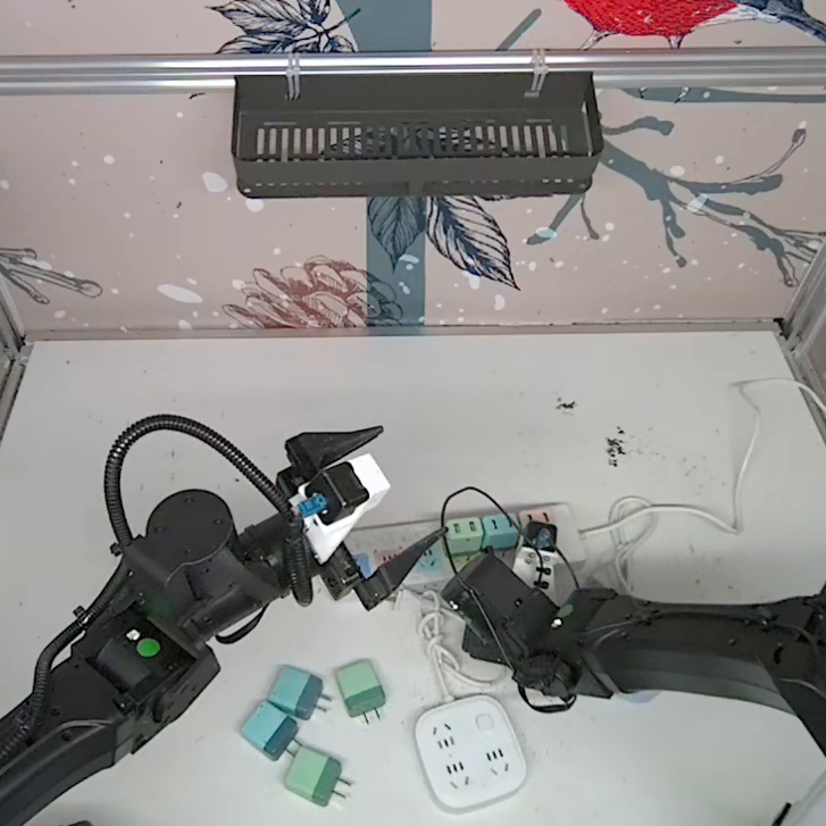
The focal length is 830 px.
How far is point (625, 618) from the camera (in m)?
0.63
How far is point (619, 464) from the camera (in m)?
1.08
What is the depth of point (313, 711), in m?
0.87
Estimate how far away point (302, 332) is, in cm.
127.4
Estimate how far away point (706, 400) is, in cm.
114.8
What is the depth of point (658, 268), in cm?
120.6
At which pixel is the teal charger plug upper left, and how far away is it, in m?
(300, 692), 0.861 m
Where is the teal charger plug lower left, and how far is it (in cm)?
(272, 731), 84.0 cm
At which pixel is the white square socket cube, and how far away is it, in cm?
(470, 749), 82.4 cm
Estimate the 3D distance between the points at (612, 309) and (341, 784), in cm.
78.8
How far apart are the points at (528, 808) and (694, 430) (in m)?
0.55
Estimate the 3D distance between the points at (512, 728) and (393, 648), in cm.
15.8
